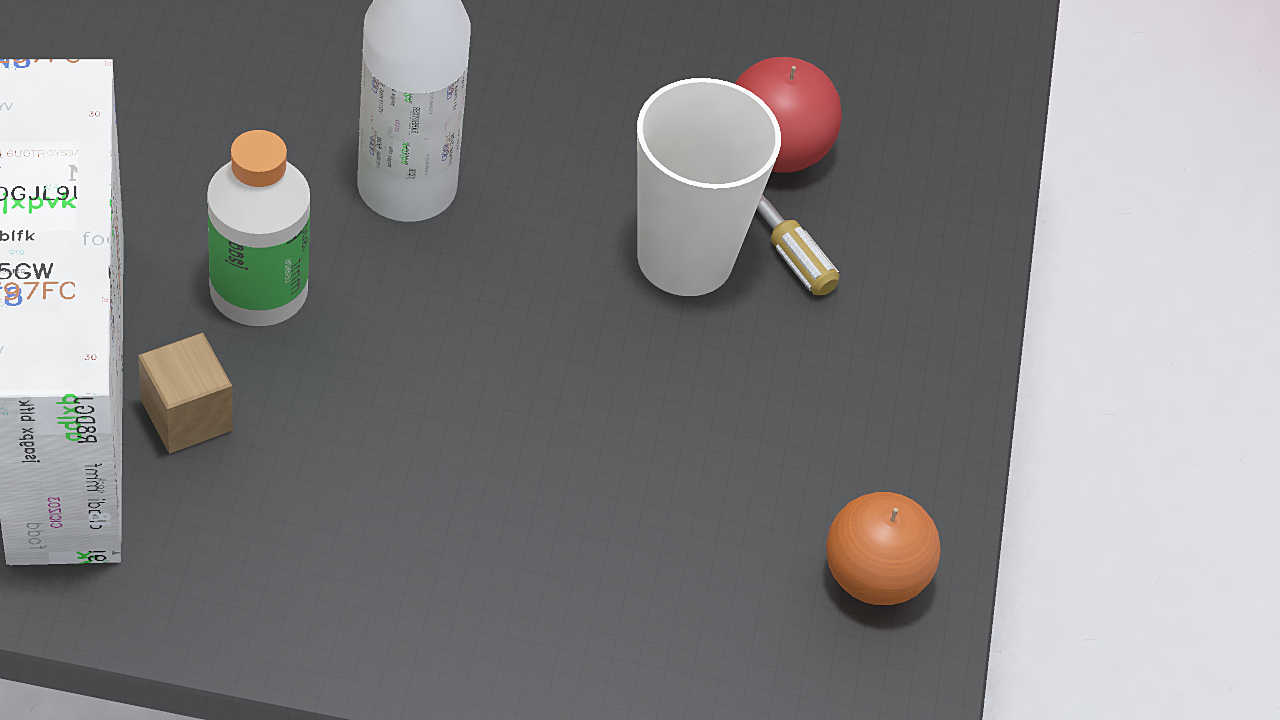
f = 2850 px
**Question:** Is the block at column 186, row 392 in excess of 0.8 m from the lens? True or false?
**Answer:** true

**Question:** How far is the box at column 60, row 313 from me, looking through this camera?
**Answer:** 1.44 m

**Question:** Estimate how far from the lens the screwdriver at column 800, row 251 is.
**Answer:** 1.69 m

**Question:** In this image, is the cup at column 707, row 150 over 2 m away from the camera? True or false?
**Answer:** false

